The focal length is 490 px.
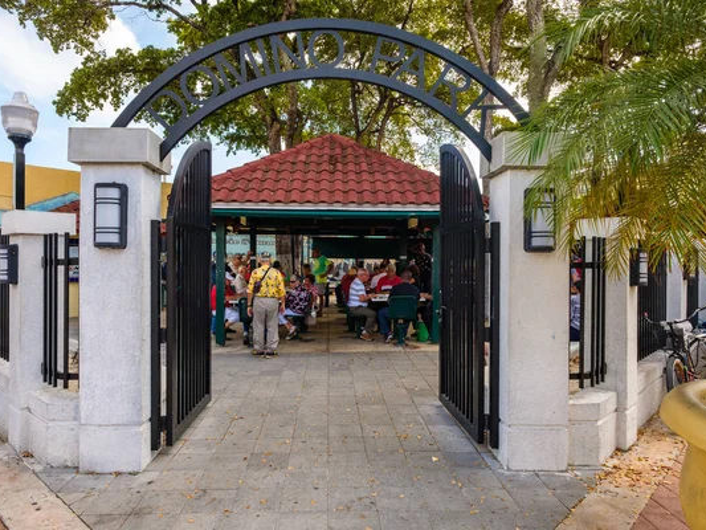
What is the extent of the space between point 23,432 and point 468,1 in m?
14.9

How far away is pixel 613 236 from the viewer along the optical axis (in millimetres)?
3504

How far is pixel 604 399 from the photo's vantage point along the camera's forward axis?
168 inches

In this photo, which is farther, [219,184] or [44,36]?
[44,36]

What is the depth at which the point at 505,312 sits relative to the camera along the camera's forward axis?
4.08 m

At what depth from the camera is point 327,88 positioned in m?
19.9

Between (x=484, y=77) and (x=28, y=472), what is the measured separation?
499 cm

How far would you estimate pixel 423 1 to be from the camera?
723 inches

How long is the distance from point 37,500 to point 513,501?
3358 mm

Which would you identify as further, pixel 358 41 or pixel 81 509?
pixel 358 41

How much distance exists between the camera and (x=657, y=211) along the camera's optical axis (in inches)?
103

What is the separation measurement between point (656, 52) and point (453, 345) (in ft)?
10.1

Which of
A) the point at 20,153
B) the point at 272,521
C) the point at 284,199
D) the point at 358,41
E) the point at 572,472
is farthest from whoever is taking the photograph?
the point at 358,41

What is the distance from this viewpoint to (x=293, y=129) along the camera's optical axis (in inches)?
613

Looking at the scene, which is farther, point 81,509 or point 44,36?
point 44,36

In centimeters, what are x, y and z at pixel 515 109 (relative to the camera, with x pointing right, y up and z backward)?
(138, 132, -423)

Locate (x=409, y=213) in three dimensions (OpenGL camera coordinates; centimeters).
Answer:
(101, 91, -890)

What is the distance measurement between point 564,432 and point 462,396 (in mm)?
1005

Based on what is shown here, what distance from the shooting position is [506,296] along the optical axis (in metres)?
4.06

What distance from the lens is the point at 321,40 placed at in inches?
690

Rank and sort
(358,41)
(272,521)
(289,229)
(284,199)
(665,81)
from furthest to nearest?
(358,41) > (289,229) > (284,199) > (272,521) > (665,81)

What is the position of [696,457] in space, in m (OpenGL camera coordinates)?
(1.68, -0.95, -2.49)

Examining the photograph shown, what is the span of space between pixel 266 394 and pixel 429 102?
3.90 meters
